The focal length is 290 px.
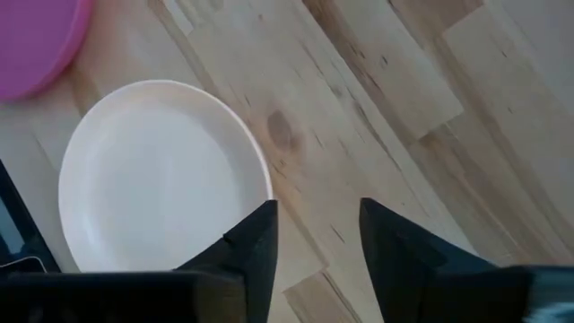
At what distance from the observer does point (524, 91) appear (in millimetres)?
179

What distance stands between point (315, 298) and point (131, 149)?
0.194 m

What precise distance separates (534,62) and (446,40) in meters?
0.053

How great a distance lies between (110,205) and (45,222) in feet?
0.259

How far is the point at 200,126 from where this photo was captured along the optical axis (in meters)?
0.231

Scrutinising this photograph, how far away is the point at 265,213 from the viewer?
0.089 m

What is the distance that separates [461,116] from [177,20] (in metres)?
0.224

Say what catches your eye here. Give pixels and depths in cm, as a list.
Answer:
- cream plate [161,179]: 24.2 cm

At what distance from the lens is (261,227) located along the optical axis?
0.260ft

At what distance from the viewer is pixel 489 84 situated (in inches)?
7.21

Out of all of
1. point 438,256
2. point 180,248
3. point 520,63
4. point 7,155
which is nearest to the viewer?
point 438,256

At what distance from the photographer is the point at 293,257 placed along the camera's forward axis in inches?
8.58

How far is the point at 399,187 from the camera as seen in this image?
7.81 inches

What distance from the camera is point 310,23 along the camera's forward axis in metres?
0.208

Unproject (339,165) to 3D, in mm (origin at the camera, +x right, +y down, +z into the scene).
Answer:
(34, 2, 207)

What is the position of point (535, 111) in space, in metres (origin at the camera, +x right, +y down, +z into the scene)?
(0.150, -0.031, 0.178)

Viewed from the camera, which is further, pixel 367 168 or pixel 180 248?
pixel 180 248
